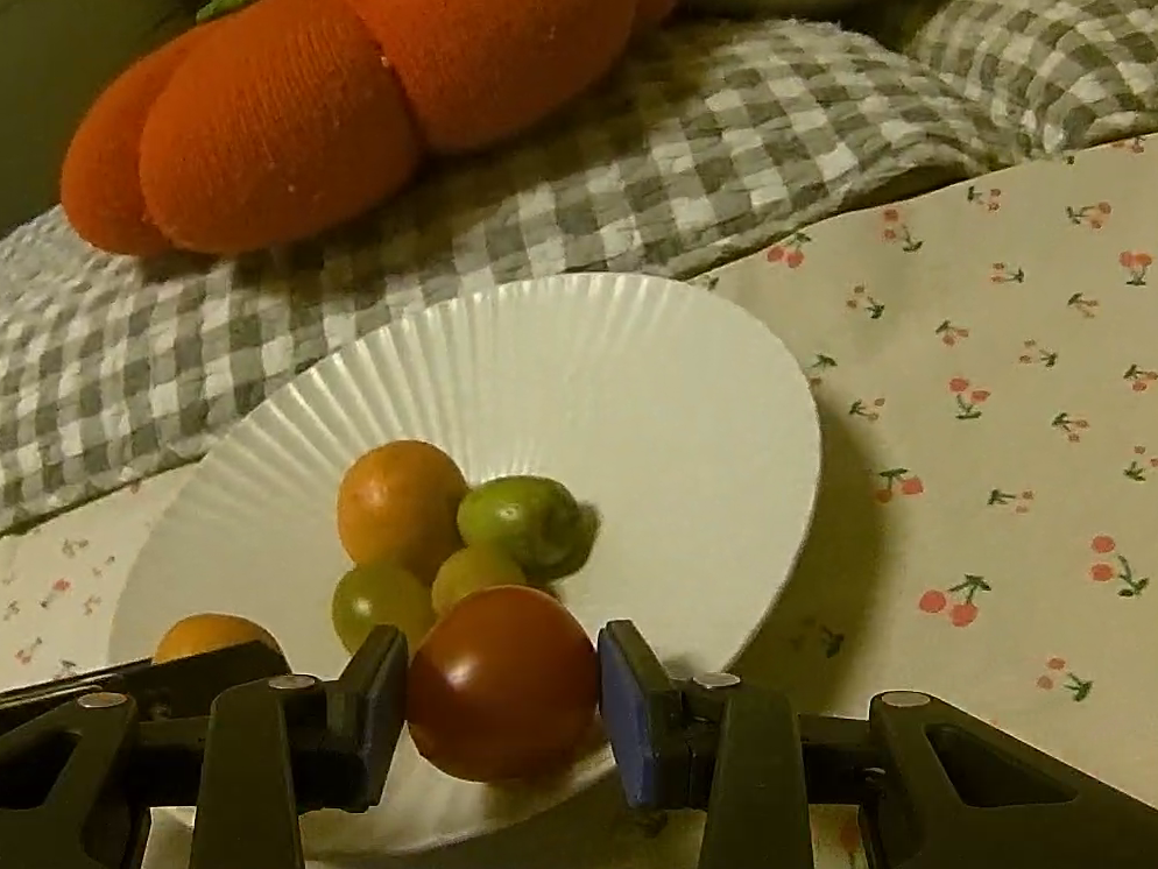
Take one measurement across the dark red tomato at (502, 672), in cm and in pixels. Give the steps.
Real span ≈ 3.2 cm
Endpoints: (501, 585), (505, 783)
Span in the image = sqrt((505 - 501)^2 + (783 - 585)^2) = 198 px
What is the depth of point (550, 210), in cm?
34.7
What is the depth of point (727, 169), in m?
0.33
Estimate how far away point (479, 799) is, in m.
0.15
